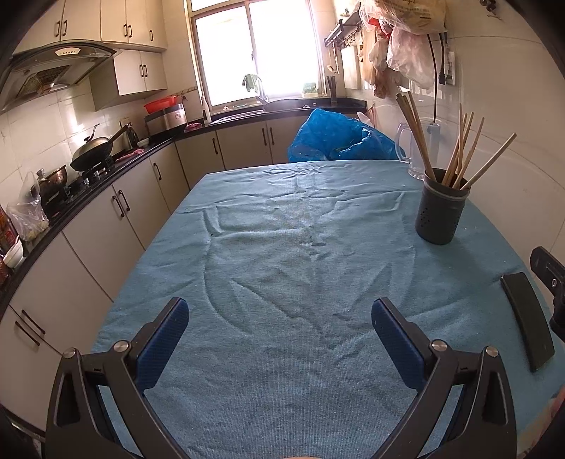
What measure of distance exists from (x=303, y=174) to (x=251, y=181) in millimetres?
135

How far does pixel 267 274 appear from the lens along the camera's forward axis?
285mm

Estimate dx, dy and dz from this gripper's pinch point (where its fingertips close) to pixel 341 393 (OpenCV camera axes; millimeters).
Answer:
(55, 107, 22)

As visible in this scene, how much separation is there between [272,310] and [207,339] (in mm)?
82

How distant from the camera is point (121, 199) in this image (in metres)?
0.900

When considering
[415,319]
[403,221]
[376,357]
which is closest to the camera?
[376,357]

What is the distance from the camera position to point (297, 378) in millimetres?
171

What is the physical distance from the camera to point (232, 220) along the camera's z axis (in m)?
0.402

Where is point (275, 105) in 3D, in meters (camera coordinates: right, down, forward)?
(-0.038, -0.961, 1.389)

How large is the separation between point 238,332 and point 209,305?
2.21 inches

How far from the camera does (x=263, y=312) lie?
239mm

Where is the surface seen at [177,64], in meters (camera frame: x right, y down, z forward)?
(-0.989, -1.650, 1.415)

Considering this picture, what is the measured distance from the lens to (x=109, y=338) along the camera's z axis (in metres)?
0.206

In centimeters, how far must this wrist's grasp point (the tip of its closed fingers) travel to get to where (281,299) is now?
12.6

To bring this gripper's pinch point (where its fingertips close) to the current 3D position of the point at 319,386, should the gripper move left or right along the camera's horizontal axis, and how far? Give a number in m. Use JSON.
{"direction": "right", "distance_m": 0.035}

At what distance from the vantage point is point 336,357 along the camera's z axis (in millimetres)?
183

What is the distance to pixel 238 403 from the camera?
15.4 cm

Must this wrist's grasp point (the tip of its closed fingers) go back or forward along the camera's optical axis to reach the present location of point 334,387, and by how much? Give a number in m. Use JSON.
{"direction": "forward", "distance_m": 0.028}

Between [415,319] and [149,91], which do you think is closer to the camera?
[415,319]

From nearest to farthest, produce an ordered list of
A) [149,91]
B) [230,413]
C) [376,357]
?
1. [230,413]
2. [376,357]
3. [149,91]

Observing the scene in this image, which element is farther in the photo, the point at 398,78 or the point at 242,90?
the point at 242,90

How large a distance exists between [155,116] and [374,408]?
1843mm

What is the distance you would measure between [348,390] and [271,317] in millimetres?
117

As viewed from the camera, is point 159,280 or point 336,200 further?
point 336,200

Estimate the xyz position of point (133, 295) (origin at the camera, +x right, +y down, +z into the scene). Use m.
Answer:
(-0.227, 0.091, 0.269)

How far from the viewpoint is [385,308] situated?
0.310 ft

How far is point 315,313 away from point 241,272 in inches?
4.65
